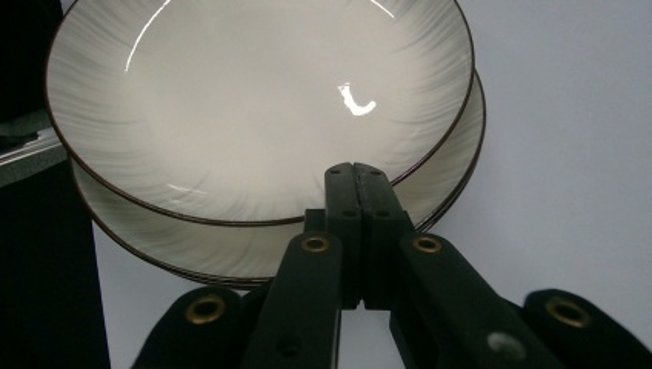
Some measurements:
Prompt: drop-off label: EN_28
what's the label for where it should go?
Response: EN_28

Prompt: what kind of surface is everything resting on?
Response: a plain, pale surface

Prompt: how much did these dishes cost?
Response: i can't tell the price from a photo.

Prompt: Tell me how far into the scene the top plate at (252,99) sits, measured from the camera. I need it in centimetres.
Response: ~19.3 cm

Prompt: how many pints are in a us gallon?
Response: there are 8 pints in a us gallon.

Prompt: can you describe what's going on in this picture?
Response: a dark gripper with brass-coloured rings at its joints is reaching in from the bottom, with its tips close together near some stacked plates. the plates are off-white with thin brown rims, and light is reflecting off the shiny top one. they sit on a pale surface, with a dark area off to the left.

